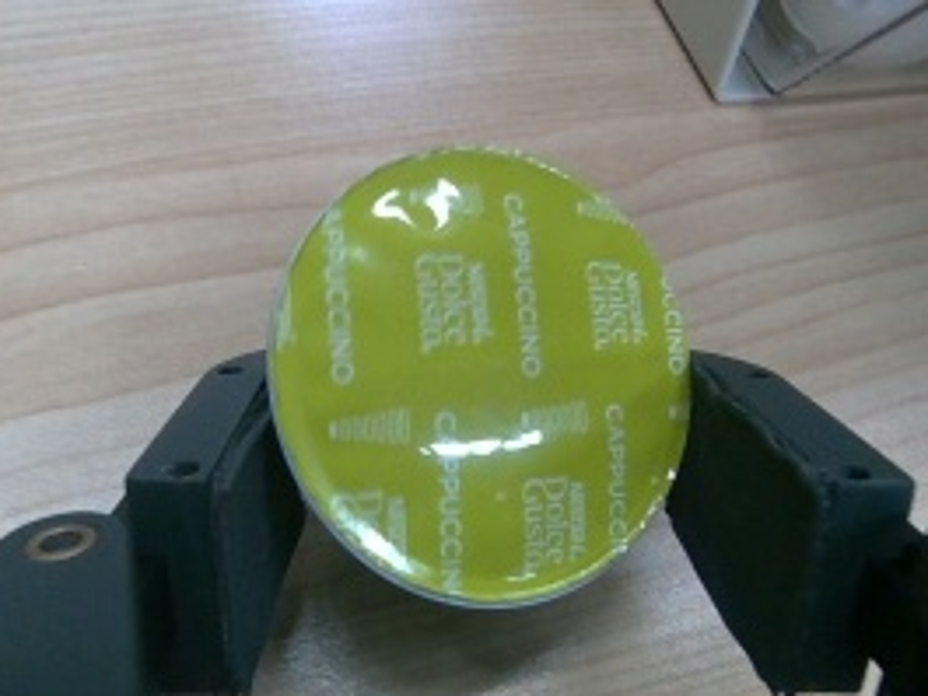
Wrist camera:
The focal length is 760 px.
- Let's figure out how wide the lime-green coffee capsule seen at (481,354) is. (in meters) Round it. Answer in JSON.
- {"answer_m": 0.05}
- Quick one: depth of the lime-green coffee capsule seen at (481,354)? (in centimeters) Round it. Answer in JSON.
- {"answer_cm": 8}
